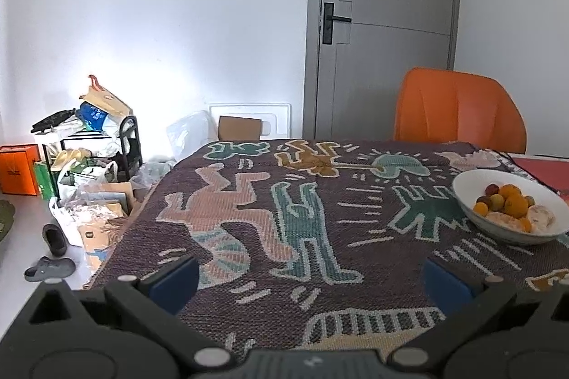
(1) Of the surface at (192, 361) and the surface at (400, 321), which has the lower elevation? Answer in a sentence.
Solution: It's the surface at (400, 321).
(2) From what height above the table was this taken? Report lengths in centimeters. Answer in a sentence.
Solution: The camera is at 23.7cm.
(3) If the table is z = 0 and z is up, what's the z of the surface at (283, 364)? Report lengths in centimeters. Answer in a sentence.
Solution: It's 18.1cm up.
